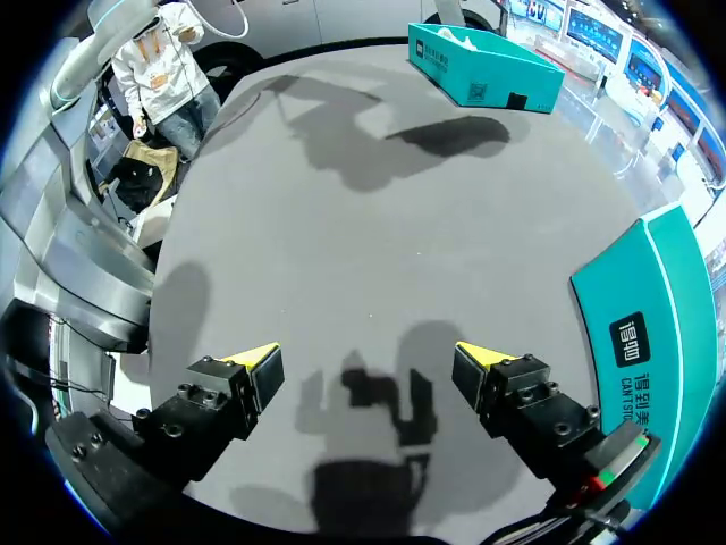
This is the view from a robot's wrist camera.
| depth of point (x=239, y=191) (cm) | 34.6 |
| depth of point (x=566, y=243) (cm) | 25.3 |
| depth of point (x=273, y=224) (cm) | 30.6 |
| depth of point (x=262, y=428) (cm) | 19.3 |
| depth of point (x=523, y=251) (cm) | 25.6 |
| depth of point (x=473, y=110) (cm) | 40.1 |
